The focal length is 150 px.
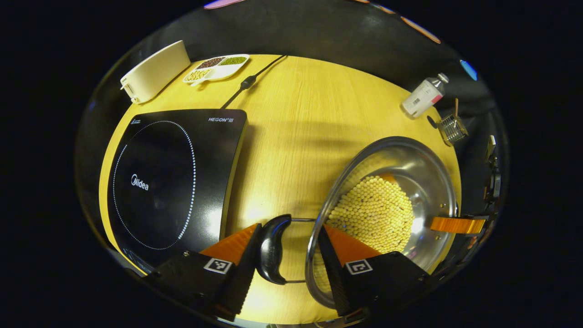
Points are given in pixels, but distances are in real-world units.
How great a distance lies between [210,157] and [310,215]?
0.471 ft

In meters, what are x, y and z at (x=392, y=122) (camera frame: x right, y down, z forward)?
(0.217, -0.110, 0.242)

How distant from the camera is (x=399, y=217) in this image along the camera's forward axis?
0.170 meters

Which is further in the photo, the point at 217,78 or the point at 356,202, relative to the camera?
the point at 217,78

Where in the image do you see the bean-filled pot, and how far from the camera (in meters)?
(386, 201), 0.177 meters

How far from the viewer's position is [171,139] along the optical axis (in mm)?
138

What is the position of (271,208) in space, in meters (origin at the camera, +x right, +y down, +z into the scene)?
(-0.024, 0.058, 0.175)

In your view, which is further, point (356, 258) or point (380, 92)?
point (380, 92)

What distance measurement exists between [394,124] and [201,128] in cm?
34.7

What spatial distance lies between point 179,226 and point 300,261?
0.156m

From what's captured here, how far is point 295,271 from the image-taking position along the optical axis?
0.490 ft

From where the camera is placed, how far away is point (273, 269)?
0.313 ft

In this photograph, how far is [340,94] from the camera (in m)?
0.249

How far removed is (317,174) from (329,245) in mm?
112

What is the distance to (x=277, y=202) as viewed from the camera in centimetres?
17.8

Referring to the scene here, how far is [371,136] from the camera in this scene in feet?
0.731

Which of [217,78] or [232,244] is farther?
[217,78]

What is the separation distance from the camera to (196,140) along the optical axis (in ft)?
0.466

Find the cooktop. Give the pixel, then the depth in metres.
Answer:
(168, 181), 0.124 metres
